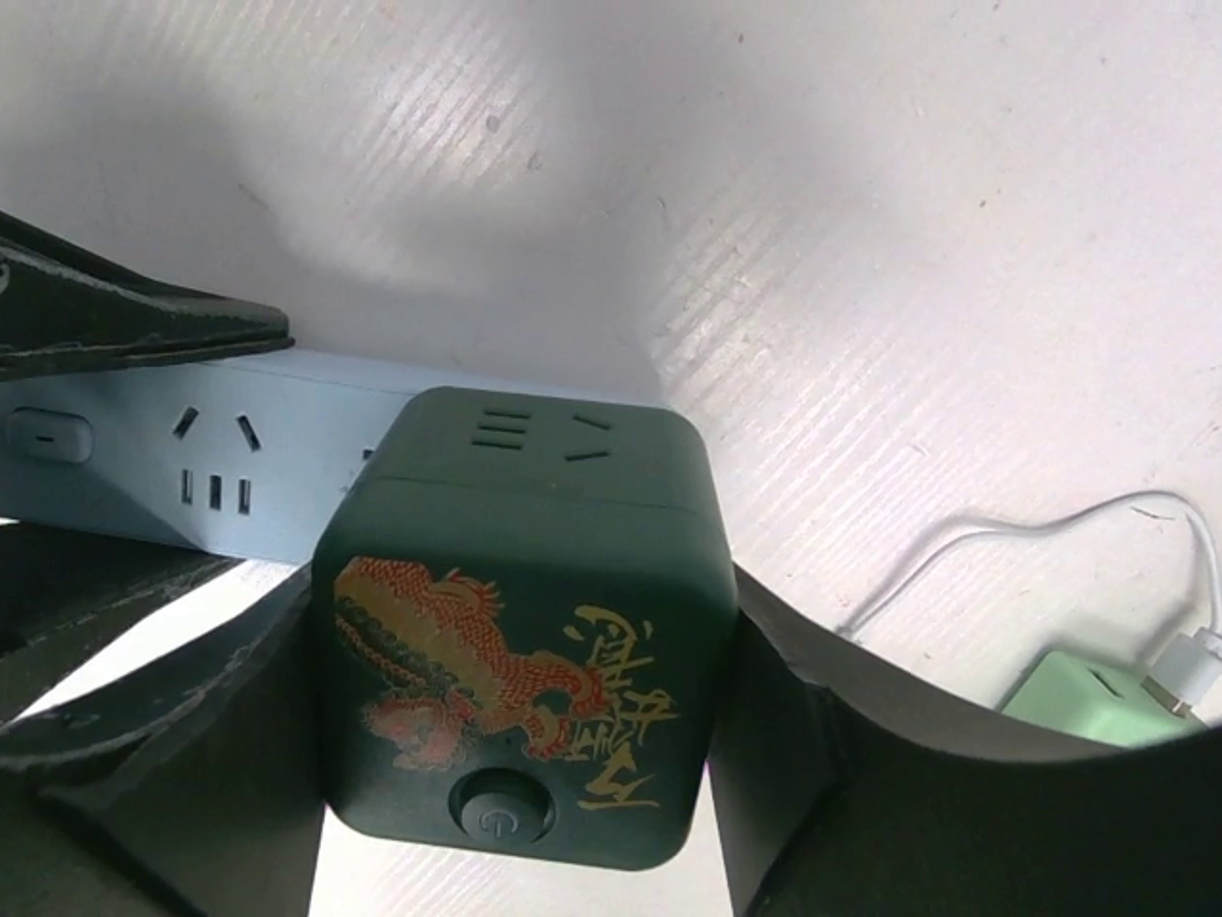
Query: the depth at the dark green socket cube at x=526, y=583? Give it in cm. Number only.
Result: 10.2
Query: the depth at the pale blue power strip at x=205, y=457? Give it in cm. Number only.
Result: 17.2
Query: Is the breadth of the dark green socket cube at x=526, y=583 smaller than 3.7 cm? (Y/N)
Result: N
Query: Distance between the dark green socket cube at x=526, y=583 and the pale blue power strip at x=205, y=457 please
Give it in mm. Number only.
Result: 99
